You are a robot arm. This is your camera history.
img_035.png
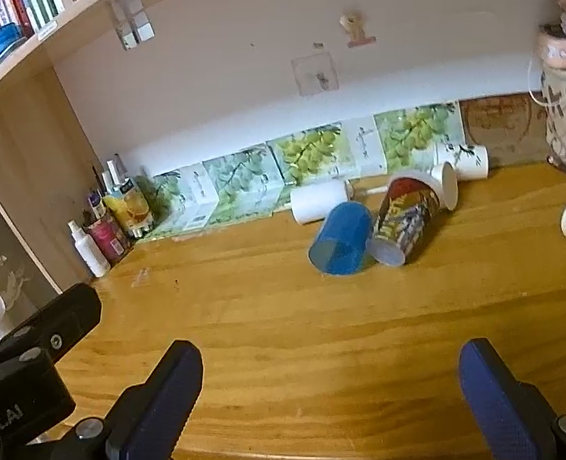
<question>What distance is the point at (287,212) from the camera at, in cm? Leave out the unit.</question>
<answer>70.9</answer>
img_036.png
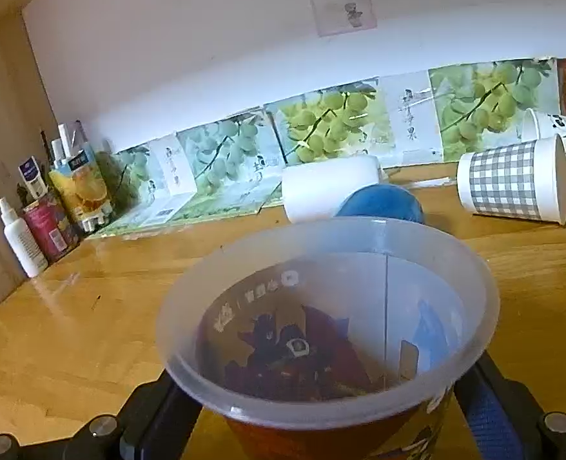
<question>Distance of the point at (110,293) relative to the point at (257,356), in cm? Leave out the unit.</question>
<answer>33.9</answer>
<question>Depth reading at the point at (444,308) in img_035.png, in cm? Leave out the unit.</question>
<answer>41.0</answer>
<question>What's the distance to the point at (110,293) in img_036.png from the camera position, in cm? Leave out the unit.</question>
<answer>40.4</answer>
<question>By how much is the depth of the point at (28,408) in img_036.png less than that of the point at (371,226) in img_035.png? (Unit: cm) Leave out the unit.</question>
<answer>26.9</answer>
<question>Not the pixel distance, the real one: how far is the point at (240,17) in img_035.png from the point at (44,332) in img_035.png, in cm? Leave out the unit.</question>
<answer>64.5</answer>
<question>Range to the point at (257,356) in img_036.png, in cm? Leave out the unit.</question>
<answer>11.8</answer>
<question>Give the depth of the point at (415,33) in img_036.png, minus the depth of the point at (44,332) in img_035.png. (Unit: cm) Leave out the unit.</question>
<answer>27.7</answer>
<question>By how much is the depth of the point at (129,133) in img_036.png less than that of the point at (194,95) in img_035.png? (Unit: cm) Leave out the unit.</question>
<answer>13.1</answer>
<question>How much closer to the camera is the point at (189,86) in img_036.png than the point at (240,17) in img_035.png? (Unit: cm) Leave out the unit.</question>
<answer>9.8</answer>
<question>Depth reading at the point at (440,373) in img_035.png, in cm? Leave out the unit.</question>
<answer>34.9</answer>
